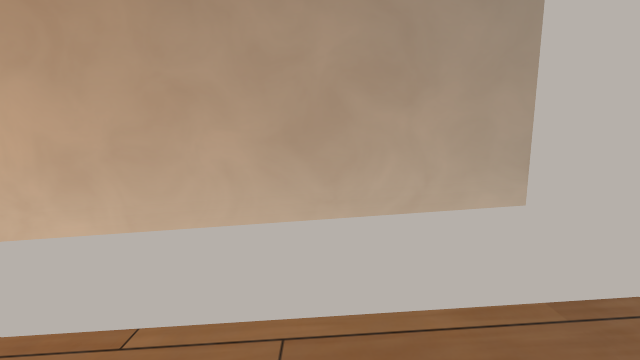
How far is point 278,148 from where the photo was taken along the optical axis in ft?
3.96

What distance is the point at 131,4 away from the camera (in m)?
1.08

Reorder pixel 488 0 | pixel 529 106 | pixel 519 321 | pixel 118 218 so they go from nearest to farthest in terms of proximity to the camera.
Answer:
1. pixel 519 321
2. pixel 488 0
3. pixel 529 106
4. pixel 118 218

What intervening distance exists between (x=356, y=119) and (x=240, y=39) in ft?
2.08

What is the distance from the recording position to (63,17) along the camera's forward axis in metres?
1.09

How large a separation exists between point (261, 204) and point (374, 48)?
91.0 cm

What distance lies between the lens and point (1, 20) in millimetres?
1097

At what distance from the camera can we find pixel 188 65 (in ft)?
3.72

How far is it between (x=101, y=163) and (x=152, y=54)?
1.929 feet

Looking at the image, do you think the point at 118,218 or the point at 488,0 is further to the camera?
the point at 118,218

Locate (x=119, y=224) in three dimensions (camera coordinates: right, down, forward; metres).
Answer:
(-1.035, 0.230, 1.284)

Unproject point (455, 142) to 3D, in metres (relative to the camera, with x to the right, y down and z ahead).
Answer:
(0.655, -0.181, 1.202)

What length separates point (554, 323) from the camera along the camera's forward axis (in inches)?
21.36

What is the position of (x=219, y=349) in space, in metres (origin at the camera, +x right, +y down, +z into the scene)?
(-0.218, 0.368, 0.540)

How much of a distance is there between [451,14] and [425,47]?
169mm

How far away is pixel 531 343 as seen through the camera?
499 mm

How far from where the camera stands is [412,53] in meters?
1.12

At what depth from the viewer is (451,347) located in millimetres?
503

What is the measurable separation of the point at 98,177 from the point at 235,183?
679 millimetres

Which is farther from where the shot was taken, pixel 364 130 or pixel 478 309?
pixel 364 130

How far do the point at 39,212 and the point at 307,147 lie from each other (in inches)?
55.59

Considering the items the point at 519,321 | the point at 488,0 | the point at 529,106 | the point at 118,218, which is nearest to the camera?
the point at 519,321

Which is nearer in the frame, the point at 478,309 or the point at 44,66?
the point at 478,309
